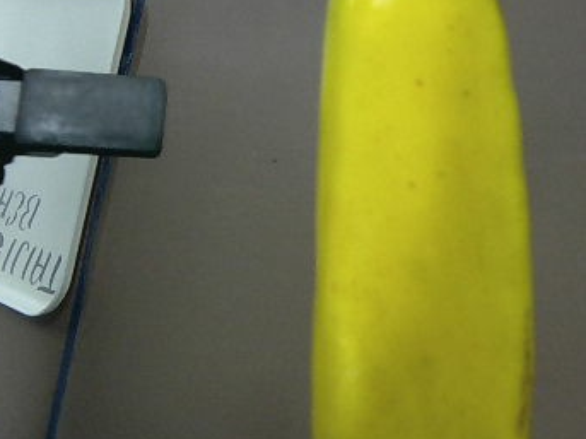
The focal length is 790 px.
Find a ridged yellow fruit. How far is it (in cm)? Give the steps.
Location: (424, 270)
Endpoints: (318, 216), (528, 216)
Span in pixels = 528 - 318 = 210 px
Real span ~ 3.3 cm
Depth = focal length * real span / span in pixels = 790 * 3.3 / 210 = 12.4 cm
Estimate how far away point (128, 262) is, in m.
0.55
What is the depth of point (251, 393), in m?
0.47
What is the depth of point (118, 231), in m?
0.56
